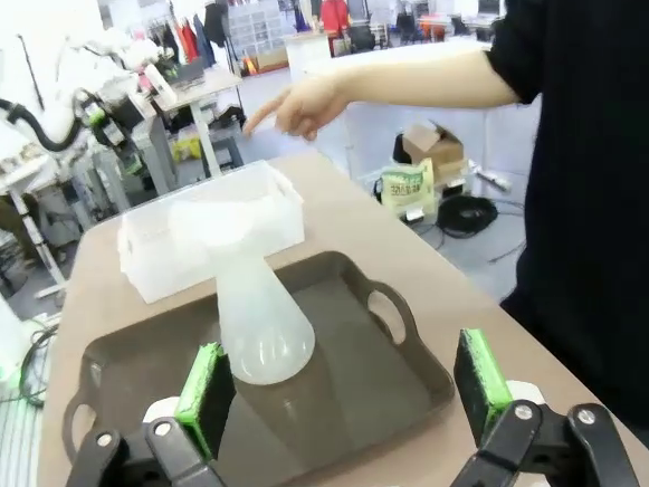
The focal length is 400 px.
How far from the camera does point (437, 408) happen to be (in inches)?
13.21

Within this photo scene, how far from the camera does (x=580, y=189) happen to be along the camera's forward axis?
1.167 feet

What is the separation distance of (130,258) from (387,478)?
0.48 meters

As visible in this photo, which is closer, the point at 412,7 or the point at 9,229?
the point at 9,229

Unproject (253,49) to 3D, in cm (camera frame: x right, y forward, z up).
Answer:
(-119.5, 611.6, 320.7)

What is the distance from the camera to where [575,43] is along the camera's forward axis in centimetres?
31.4

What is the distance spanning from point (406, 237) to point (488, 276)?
1.32 meters

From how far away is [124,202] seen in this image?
96.27 inches

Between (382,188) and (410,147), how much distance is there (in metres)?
0.42

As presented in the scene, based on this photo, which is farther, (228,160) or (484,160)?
(228,160)

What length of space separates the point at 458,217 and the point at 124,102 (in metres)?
1.89

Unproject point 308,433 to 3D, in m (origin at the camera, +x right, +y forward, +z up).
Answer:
(-0.016, 0.356, -0.181)

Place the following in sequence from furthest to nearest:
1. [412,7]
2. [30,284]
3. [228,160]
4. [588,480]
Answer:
[412,7], [228,160], [30,284], [588,480]

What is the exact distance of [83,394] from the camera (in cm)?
40.6

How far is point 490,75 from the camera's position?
451 mm

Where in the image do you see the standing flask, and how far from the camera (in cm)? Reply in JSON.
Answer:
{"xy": [257, 309], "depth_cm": 37.4}

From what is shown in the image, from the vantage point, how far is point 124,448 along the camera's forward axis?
0.280 feet

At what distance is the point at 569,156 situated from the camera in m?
0.36
